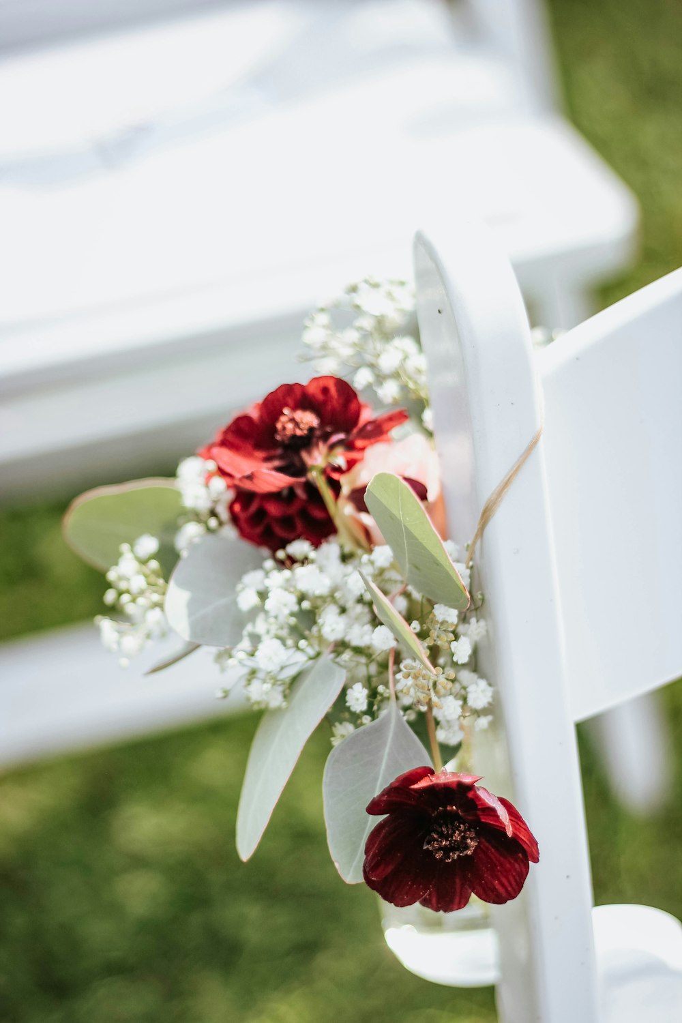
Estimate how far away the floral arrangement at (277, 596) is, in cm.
73.4
